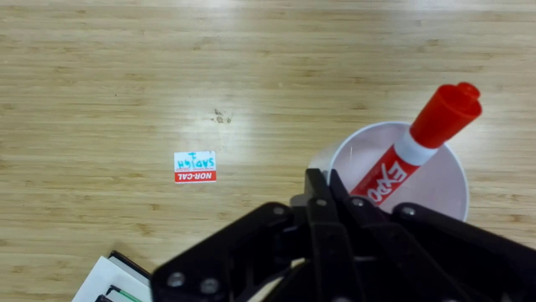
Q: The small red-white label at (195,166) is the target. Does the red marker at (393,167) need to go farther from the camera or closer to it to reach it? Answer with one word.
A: Farther.
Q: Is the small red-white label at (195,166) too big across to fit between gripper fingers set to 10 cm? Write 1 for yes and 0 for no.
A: 0
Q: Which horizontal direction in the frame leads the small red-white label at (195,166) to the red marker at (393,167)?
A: Right.
